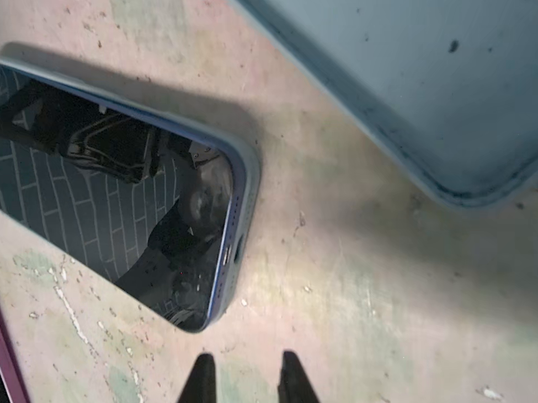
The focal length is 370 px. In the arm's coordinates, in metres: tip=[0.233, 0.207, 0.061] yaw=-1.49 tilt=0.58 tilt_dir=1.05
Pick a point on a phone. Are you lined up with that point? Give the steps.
Phone: at (120, 179)
Going straight down, the gripper lands at: (300, 287)
Error right in the picture ~ -0.072 m
Error up in the picture ~ 0.034 m
Picture right, in the arm's axes = (cos(yaw), sin(yaw)) = (cos(-1.49), sin(-1.49)) = (0.081, -0.997)
Picture up, in the arm's axes = (-sin(yaw), cos(yaw)) = (0.997, 0.081)
Move = error right * picture right + error up * picture up = -0.072 * (0.081, -0.997) + 0.034 * (0.997, 0.081) = (0.028, 0.075) m
New position = tip + move = (0.233, 0.207) + (0.028, 0.075) = (0.261, 0.282) m
Length of the move = sqrt(0.028**2 + 0.075**2) = 0.080 m
Lined up (within 0.02 m)? 0.080 >= 0.02, so no
